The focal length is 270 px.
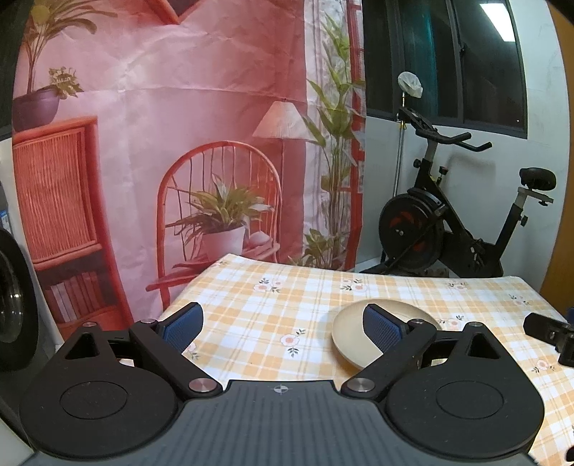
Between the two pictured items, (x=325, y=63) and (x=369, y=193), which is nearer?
(x=325, y=63)

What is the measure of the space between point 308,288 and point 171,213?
1.245 ft

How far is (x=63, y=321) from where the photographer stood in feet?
1.54

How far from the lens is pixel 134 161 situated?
1.730ft

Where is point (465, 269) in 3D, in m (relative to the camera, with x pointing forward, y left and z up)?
(1.182, -0.985, -0.143)

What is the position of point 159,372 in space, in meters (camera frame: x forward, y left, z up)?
(0.069, 0.037, -0.039)

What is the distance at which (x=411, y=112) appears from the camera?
1.26 metres

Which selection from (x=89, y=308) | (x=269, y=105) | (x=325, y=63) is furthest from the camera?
(x=325, y=63)

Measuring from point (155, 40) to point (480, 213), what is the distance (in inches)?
67.34

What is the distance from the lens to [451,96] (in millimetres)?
1350

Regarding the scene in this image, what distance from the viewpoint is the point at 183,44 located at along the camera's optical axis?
49.6 centimetres

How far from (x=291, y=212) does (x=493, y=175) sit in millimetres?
1232

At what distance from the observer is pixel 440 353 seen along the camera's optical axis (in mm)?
82

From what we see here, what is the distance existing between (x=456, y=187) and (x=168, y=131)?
1586mm

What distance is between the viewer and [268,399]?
2.19 inches

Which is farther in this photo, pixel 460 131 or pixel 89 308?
pixel 460 131

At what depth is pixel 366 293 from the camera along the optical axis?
21.90 inches
